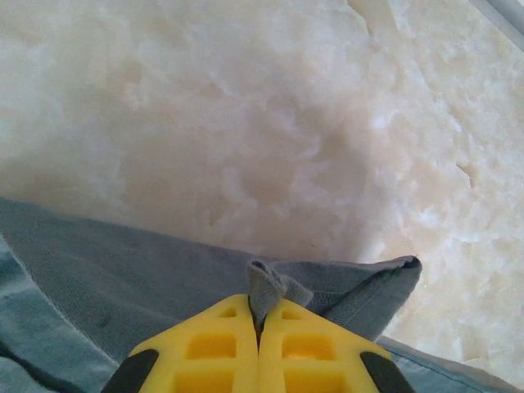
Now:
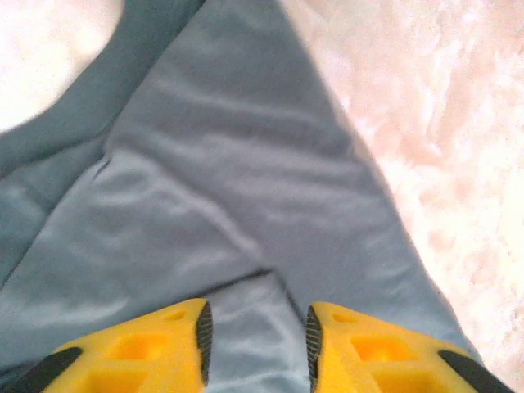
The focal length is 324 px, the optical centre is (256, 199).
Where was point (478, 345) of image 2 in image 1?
out of view
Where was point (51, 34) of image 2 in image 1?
out of view
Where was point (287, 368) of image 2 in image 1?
out of view
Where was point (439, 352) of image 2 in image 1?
on the gripper
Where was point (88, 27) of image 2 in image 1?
out of view
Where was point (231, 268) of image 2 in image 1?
out of view
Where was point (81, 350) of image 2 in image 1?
on the gripper
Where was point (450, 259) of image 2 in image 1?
out of view
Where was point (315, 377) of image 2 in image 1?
on the gripper
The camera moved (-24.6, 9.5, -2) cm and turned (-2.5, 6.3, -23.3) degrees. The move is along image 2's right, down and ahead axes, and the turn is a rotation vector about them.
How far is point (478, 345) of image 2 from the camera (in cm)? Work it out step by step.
Match in image 1: out of view, so can't triangulate
Estimated depth ~ 31.7 cm
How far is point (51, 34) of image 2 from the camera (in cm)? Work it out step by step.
Match in image 1: out of view, so can't triangulate
Estimated depth ~ 14.8 cm
